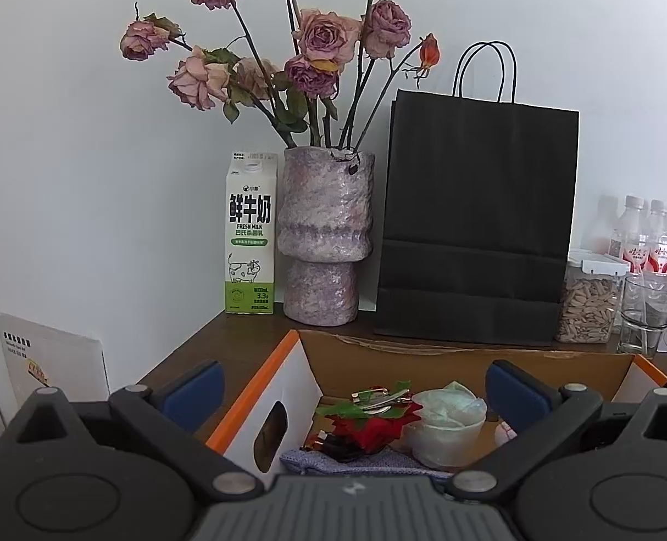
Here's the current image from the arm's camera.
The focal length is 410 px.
Report the point-to-point distance between the point at [99, 498] and the point at [561, 167]. In cm, please. Leave out the unit.
55.6
Report the point-to-point distance between the point at [15, 333] and the point at [7, 235]. In cm, please. Leave out the unit.
25.7
Report the point-to-point distance between the point at [20, 99] and the point at [218, 179]. In cm, please. Leave out the unit.
60.5
